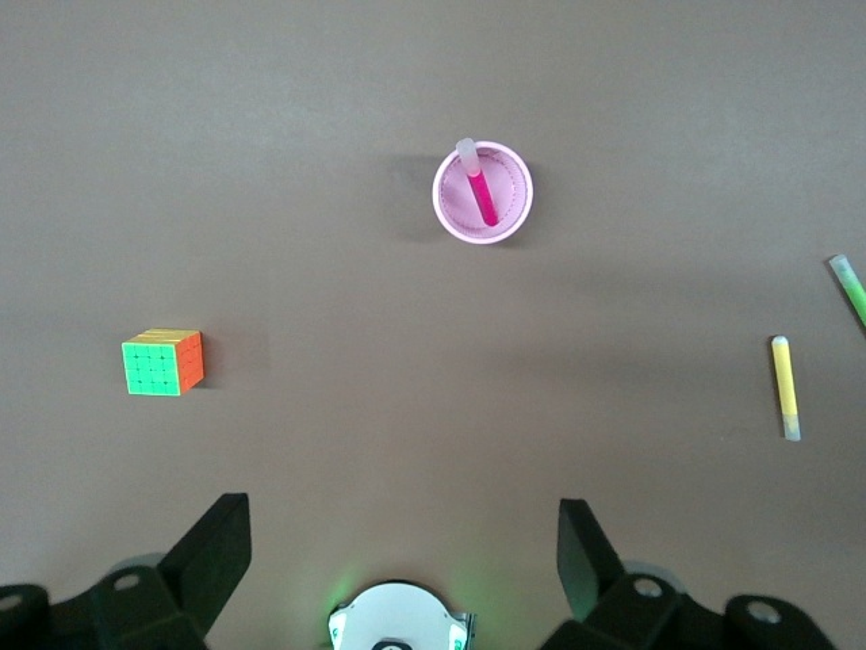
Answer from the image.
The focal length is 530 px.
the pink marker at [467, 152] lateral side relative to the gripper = Right
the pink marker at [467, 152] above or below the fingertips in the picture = Above
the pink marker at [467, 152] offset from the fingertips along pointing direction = 30.8 centimeters
